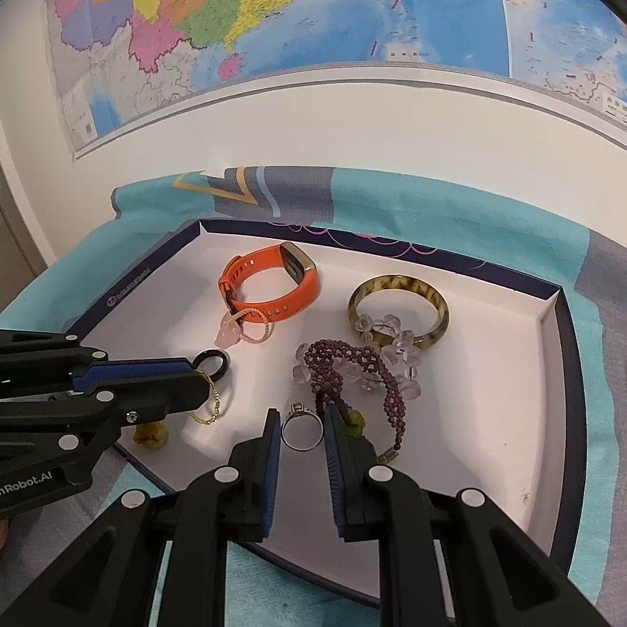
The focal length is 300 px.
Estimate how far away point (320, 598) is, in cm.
8.6
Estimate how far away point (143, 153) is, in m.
0.367
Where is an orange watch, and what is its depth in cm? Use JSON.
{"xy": [286, 255], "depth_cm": 20.7}
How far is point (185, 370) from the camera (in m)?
0.132
